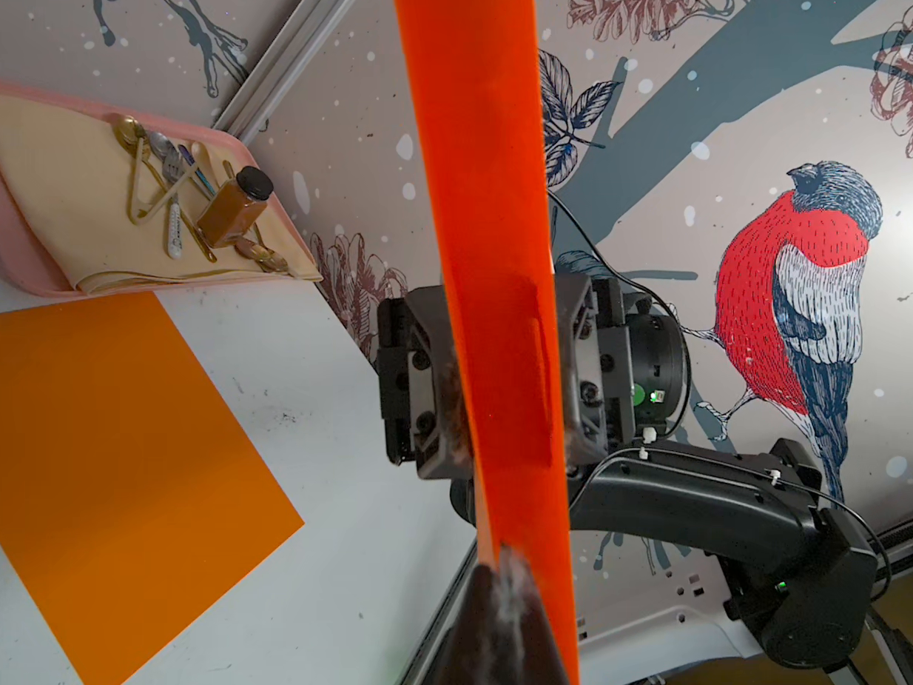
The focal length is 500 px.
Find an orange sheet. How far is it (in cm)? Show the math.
Position in the image: (126, 492)
Endpoints: (17, 311), (200, 614)
Span in pixels = sqrt((200 - 17)^2 + (614 - 311)^2) = 354 px
True span ≈ 29.2 cm
Distance from the camera = focal length * true span / span in pixels = 500 * 29.2 / 354 = 41.2 cm
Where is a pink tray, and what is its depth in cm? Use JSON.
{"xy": [22, 258], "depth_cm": 46.0}
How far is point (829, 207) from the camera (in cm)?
59.4
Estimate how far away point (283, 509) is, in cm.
52.1
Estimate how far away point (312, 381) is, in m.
0.66
